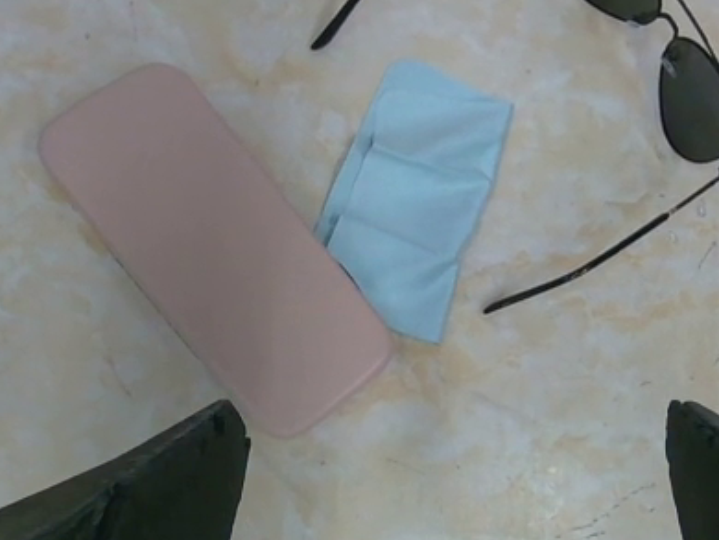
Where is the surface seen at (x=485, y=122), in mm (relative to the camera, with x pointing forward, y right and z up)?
(360, 63, 73)

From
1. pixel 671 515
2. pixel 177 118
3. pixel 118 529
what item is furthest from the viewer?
pixel 671 515

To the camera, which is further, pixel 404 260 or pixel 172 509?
pixel 404 260

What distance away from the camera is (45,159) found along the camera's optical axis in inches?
12.05

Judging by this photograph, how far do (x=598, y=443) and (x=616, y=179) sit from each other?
13.7 centimetres

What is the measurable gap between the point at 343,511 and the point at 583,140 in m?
0.22

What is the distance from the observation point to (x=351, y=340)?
30.5 cm

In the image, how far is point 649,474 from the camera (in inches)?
13.32

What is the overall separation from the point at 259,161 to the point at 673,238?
0.21 metres

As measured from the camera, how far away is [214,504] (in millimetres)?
132

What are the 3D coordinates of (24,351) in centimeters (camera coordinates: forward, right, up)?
(31.6, -13.8, -3.4)

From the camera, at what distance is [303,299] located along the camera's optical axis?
30.6 cm

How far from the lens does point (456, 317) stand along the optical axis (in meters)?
0.34

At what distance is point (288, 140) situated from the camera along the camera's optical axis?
0.35m

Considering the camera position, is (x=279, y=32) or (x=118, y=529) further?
(x=279, y=32)

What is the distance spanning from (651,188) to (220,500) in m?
0.31

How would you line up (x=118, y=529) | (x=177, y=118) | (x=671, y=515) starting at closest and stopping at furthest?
1. (x=118, y=529)
2. (x=177, y=118)
3. (x=671, y=515)

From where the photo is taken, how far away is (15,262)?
32.3 centimetres

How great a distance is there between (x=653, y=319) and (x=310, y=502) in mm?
193

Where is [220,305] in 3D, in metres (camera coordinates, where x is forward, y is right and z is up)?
(0.302, -0.056, -0.015)

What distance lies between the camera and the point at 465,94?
365 mm

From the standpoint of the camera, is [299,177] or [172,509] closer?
[172,509]

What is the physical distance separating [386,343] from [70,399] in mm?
134
